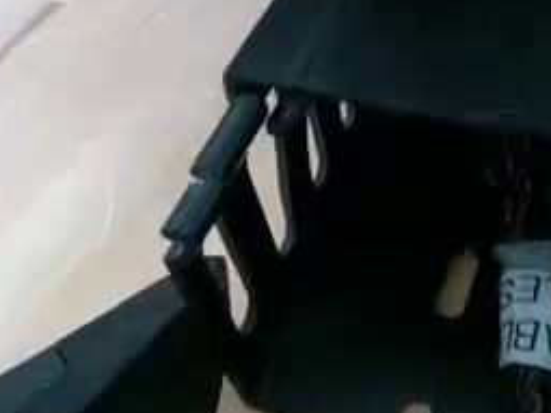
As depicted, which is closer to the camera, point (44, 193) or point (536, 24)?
point (536, 24)

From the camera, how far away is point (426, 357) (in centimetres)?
10.7

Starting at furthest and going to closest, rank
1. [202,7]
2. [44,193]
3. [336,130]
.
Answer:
[202,7]
[44,193]
[336,130]

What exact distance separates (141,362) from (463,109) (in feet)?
0.145

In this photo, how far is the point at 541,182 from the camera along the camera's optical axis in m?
0.091

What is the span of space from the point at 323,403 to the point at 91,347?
1.69 inches

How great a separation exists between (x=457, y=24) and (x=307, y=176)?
0.109ft

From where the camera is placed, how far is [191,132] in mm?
156

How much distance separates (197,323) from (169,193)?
0.195ft

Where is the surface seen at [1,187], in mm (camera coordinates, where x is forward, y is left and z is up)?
(156, 57, 4)

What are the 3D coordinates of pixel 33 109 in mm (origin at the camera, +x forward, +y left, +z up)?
(172, 56, 23)

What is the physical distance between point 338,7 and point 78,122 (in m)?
0.091

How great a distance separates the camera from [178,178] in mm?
149

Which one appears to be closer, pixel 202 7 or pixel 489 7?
pixel 489 7

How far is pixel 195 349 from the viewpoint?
90 mm

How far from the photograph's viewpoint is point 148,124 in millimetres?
161

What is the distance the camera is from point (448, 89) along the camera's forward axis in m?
0.080

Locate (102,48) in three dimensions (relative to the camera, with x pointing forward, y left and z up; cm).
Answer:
(18.2, 4.3, 4.0)

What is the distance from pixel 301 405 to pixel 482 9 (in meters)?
0.063

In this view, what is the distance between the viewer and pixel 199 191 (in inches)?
3.36

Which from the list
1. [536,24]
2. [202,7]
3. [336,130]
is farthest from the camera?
[202,7]

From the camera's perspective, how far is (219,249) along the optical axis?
12.0 centimetres
